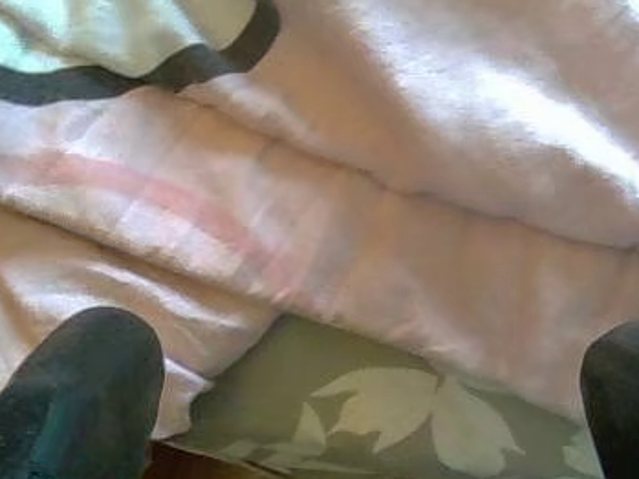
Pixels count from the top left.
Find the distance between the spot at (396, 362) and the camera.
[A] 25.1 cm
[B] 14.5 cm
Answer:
A
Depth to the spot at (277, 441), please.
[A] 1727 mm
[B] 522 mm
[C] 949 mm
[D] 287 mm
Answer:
D
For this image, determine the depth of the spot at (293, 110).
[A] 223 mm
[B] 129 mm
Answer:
A
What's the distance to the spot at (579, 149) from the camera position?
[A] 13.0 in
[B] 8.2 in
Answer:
B
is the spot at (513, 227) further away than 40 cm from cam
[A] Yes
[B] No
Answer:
B
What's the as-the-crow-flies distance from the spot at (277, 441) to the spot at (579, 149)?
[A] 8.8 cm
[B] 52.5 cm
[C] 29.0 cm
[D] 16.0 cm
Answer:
D
